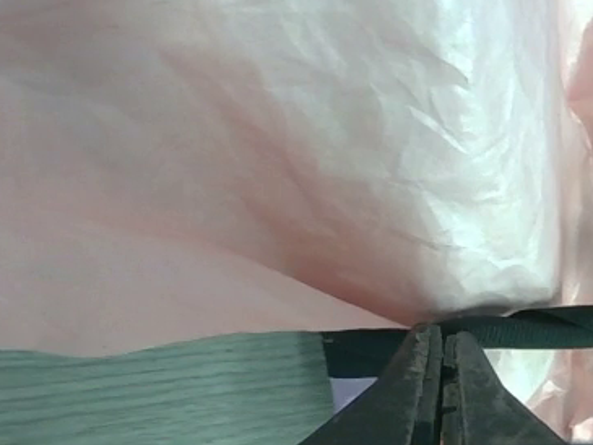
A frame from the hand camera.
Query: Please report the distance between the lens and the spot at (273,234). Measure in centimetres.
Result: It's about 14.6 cm away.
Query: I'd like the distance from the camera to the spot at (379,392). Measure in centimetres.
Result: Roughly 10.1 cm.
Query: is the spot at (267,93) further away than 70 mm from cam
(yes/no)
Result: yes
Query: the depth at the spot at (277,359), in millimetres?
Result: I'd say 200 mm.
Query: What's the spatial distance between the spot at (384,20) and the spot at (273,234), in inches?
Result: About 2.1 in.
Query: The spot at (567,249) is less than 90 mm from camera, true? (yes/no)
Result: no
